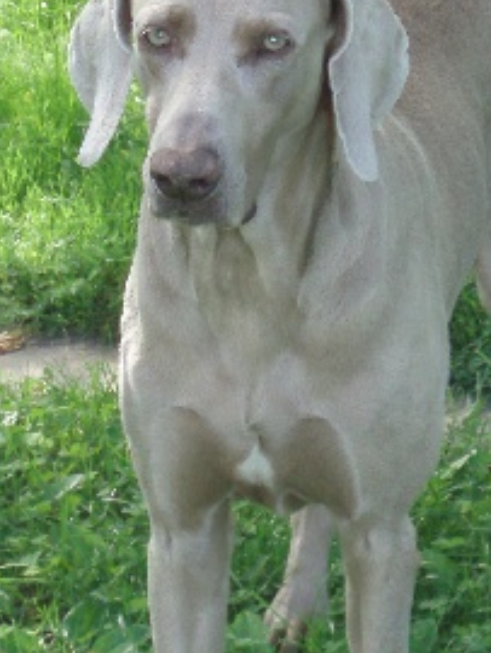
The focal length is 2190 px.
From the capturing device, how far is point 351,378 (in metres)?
3.03

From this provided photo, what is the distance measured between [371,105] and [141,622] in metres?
1.26

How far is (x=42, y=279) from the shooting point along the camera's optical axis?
16.2 feet

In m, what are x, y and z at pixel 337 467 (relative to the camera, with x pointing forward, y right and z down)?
(3.06, 0.13, 0.20)

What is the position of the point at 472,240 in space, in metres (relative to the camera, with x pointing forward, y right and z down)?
(3.77, 0.39, -0.15)

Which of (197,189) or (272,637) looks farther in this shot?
(272,637)

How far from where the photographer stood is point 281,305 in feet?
9.95

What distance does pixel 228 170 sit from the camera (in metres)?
2.74

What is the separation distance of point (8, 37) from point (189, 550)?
9.17ft

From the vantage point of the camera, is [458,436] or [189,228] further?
[458,436]

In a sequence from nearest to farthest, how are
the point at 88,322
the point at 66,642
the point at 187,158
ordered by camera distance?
the point at 187,158
the point at 66,642
the point at 88,322

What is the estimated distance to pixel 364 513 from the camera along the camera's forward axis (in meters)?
3.10

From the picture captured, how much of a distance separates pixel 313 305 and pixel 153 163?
41 cm

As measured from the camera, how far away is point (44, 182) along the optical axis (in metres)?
5.24

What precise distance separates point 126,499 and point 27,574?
0.30 m

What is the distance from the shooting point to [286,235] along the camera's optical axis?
3.03m

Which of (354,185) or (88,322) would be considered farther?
(88,322)

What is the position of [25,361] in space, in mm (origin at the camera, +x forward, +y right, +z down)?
(4814, -483, 77)

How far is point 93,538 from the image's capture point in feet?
13.1

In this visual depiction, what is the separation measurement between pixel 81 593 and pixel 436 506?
2.29ft

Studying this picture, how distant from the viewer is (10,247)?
196 inches

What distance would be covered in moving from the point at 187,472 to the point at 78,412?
4.38ft

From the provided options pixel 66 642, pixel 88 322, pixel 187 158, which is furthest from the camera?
pixel 88 322
